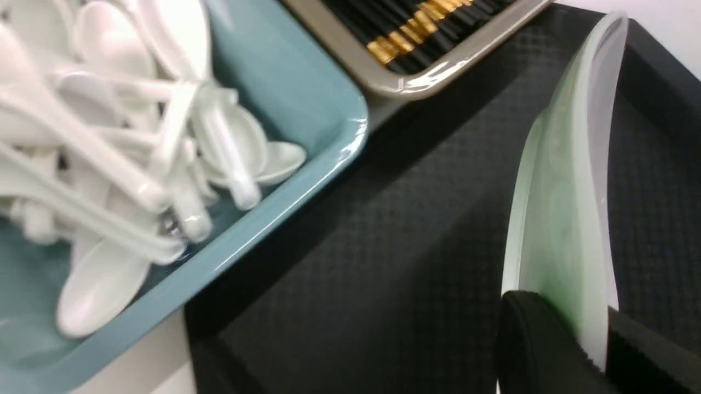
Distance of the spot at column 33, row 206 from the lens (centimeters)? 27.1
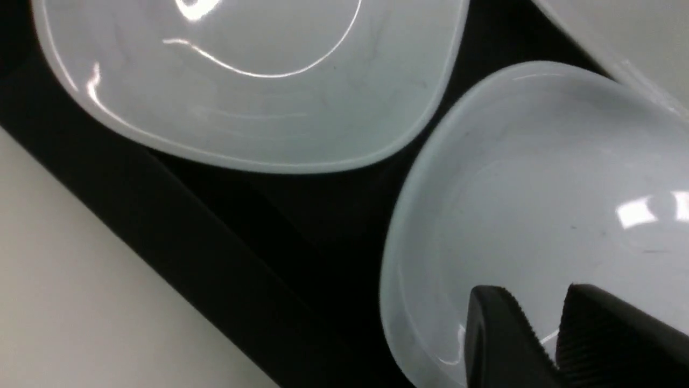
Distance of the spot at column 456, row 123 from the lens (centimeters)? 15.8
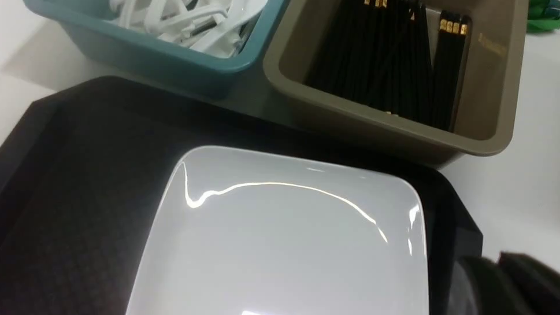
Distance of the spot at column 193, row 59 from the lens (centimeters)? 46.6
